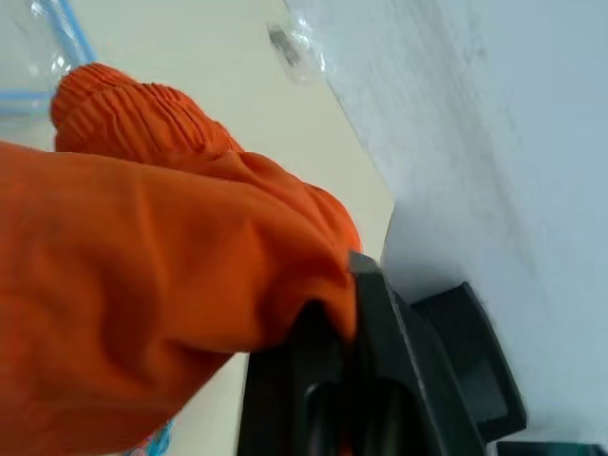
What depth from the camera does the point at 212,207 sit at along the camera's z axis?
6.7 cm

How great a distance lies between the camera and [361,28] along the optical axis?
24.54 inches

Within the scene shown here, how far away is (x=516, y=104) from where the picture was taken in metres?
0.622

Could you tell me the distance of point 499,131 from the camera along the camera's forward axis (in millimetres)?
657

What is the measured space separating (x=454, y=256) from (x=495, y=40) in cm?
45.0

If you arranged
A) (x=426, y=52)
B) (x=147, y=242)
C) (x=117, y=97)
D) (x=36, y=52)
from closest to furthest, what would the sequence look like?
(x=147, y=242) < (x=117, y=97) < (x=36, y=52) < (x=426, y=52)

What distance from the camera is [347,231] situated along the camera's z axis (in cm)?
9.3

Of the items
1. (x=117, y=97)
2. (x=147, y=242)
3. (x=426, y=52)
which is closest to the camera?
(x=147, y=242)

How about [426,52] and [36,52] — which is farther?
[426,52]

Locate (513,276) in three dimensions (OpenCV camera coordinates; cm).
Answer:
(47.7, 10.8, 82.9)

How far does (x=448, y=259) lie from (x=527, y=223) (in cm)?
18.0

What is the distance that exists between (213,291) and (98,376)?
0.089ft

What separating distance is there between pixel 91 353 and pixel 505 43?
69.8cm

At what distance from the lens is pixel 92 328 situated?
0.215 feet

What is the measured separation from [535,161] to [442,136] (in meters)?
0.168

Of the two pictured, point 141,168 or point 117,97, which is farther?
point 117,97

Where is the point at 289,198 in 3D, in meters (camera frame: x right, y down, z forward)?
(-0.002, -0.007, 0.083)

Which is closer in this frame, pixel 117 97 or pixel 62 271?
pixel 62 271

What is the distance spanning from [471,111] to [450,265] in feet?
1.190

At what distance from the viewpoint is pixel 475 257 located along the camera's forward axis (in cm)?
83.2

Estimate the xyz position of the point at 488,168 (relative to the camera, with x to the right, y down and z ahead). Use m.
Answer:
(0.358, -0.113, 0.704)

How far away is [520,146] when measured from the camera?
661 mm

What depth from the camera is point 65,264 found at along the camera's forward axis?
6.5 cm
